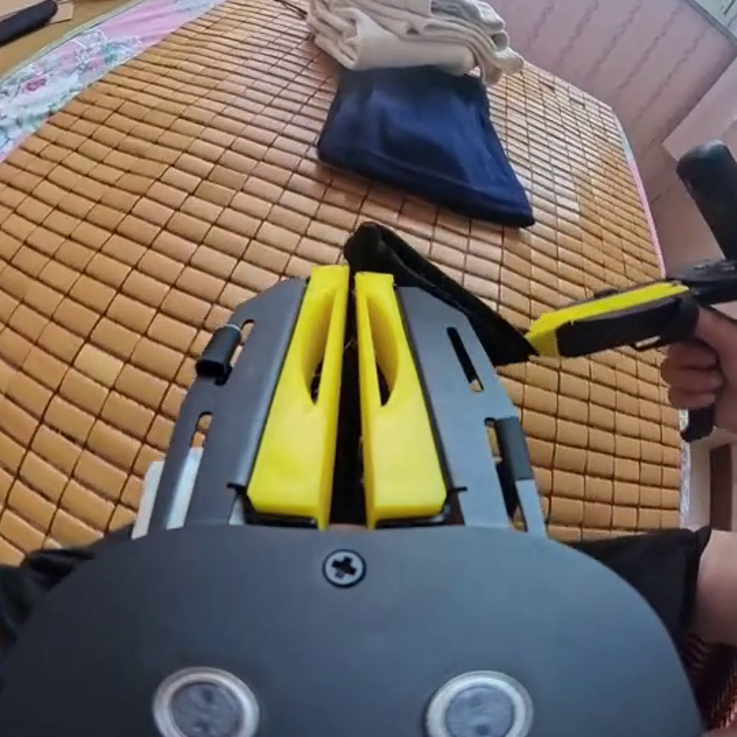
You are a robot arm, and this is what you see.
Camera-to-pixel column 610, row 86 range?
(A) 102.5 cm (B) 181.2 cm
A
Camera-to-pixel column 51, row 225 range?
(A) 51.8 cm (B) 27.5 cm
B
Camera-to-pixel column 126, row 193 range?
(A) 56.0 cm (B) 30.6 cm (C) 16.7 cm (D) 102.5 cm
B
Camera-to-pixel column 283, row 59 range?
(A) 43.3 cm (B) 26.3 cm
A
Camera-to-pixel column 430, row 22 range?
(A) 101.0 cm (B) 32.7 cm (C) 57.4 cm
B
